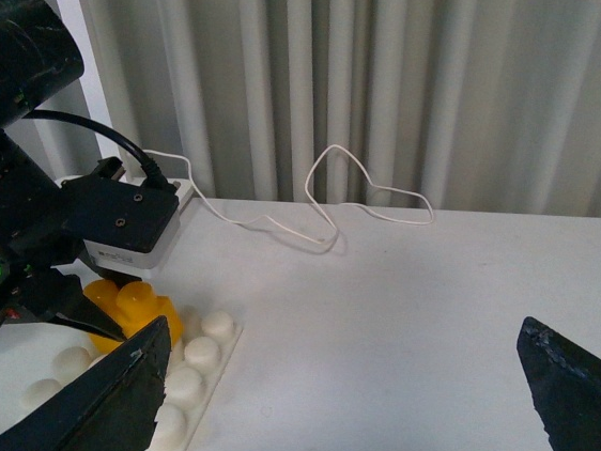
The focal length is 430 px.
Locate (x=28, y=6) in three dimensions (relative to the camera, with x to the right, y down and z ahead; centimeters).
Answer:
(-12.8, -10.3, 20.0)

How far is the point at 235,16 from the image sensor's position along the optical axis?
1.756 feet

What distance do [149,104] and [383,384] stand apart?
0.50 meters

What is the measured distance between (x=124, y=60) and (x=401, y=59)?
0.37 meters

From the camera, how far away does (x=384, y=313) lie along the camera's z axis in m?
0.39

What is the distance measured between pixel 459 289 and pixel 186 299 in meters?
0.27

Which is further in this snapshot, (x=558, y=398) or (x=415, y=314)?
(x=415, y=314)

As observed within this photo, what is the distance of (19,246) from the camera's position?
22.3 centimetres

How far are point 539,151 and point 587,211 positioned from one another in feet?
0.49

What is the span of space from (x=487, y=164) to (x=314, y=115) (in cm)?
24.9

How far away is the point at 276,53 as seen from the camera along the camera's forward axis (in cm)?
54.7

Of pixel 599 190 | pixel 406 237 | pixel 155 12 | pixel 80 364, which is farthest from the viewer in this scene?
pixel 599 190

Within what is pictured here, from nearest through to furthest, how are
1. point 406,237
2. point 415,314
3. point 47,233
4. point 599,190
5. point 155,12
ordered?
point 47,233
point 415,314
point 406,237
point 155,12
point 599,190

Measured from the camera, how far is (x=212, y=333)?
346mm

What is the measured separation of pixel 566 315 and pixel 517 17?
13.46 inches

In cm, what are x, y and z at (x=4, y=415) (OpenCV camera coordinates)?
(-21.7, 13.9, 30.8)

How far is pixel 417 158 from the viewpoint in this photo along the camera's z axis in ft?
1.93

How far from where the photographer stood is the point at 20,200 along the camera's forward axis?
0.737 feet

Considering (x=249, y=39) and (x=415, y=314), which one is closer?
(x=415, y=314)

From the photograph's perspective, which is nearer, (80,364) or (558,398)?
(558,398)

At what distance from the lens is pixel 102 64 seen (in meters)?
0.52

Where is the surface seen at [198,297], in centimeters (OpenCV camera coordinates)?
(-10.1, 7.1, 41.9)

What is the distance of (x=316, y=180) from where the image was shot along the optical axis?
59.8cm
